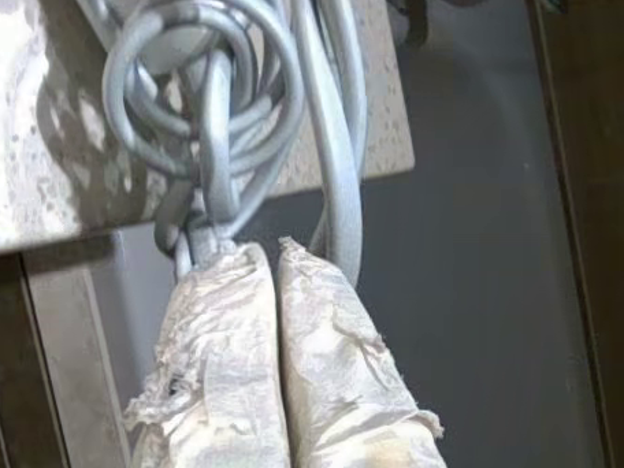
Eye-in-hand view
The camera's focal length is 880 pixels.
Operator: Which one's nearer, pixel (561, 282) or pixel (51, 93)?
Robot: pixel (51, 93)
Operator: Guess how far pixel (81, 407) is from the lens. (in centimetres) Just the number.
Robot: 49.8
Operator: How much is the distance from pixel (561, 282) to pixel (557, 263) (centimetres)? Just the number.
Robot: 2.3
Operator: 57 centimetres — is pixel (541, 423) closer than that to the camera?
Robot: no
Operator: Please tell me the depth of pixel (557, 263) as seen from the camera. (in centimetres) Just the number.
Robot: 106.9
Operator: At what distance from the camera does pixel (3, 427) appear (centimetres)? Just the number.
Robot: 51.9
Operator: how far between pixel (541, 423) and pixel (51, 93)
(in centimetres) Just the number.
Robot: 91.4
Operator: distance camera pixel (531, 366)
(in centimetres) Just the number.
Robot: 102.5
